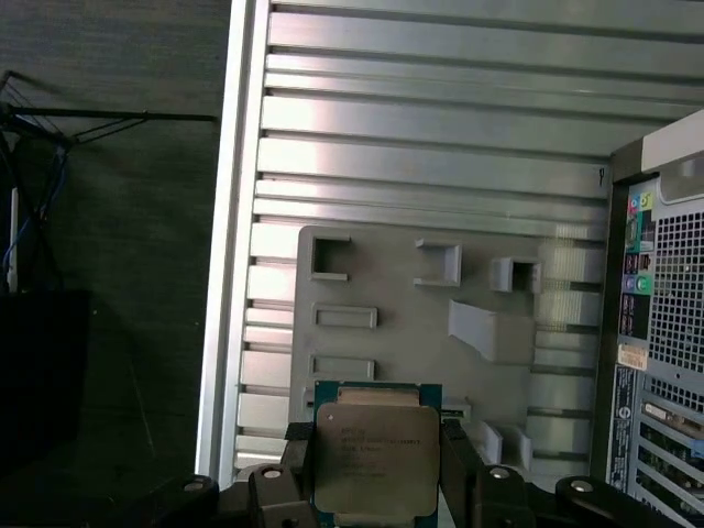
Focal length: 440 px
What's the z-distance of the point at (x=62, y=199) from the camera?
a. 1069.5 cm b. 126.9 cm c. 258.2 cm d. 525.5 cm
b.
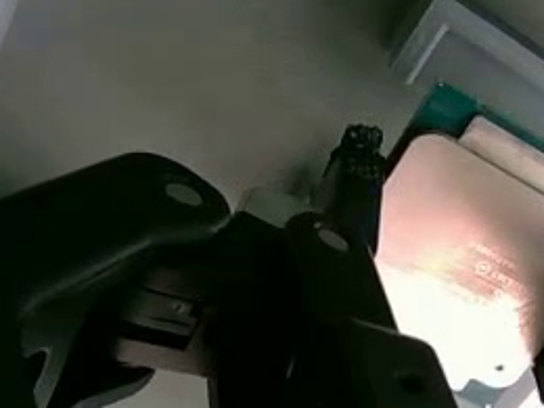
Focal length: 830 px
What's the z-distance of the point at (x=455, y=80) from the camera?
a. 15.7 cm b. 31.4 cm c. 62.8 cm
a.
